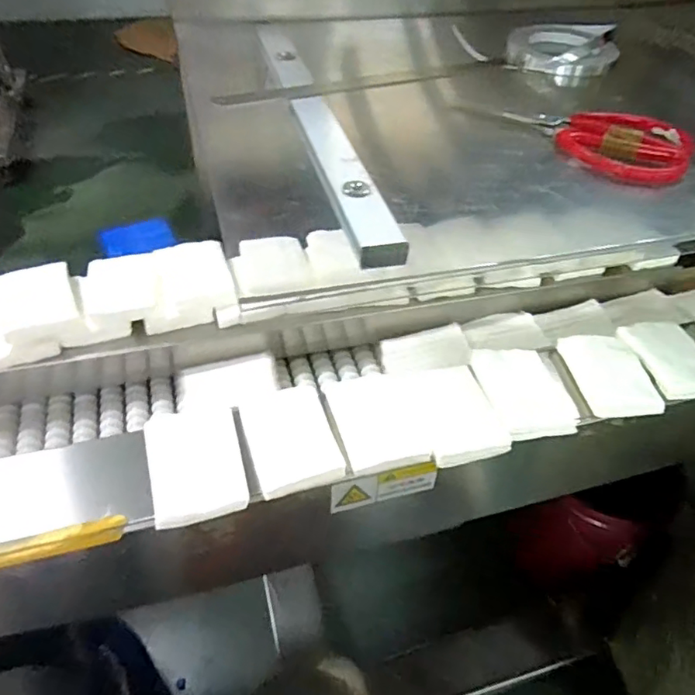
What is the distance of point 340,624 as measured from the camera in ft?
4.465

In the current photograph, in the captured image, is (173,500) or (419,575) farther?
(419,575)

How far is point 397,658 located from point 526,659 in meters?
0.303

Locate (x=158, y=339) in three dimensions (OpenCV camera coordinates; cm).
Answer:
(-20.7, -0.9, 60.4)

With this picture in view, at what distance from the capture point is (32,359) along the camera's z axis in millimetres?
565

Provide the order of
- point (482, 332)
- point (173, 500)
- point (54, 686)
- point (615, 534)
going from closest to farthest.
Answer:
point (173, 500), point (482, 332), point (54, 686), point (615, 534)

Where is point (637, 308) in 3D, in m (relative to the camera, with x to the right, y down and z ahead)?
(0.373, -0.050, 0.709)

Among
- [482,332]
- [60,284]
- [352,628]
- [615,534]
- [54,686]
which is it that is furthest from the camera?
[352,628]

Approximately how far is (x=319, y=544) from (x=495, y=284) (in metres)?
0.661

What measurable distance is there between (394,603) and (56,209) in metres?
2.251

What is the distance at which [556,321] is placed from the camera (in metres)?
0.696

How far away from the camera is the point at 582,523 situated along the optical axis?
124.6 cm

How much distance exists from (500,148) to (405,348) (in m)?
0.285

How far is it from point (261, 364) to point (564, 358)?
332 mm

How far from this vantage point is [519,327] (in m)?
0.670

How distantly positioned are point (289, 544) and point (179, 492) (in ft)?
1.968

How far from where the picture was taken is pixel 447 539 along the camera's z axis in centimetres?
137.6

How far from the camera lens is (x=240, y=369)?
2.035ft

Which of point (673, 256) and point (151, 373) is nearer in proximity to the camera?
point (151, 373)

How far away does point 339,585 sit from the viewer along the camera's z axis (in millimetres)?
1367

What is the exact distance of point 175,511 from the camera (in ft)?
1.426

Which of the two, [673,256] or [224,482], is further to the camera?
[673,256]

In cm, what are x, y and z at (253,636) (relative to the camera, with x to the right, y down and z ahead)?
(-21.4, 65.7, 125.4)
